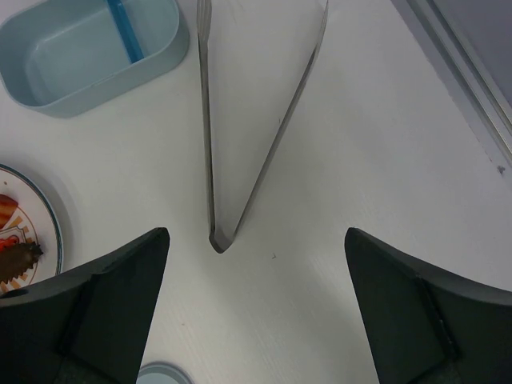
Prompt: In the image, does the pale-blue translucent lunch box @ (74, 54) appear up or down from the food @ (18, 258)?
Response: up

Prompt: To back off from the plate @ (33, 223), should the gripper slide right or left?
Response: right

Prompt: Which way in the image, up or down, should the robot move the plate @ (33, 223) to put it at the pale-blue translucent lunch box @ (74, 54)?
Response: up

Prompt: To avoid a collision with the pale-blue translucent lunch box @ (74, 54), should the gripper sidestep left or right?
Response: right

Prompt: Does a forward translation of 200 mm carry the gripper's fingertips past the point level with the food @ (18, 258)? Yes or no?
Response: Yes.

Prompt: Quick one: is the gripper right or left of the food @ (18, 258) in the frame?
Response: right

